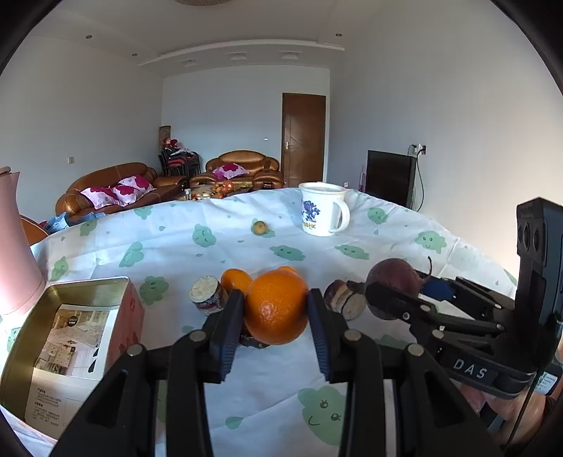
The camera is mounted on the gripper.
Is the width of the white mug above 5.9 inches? nope
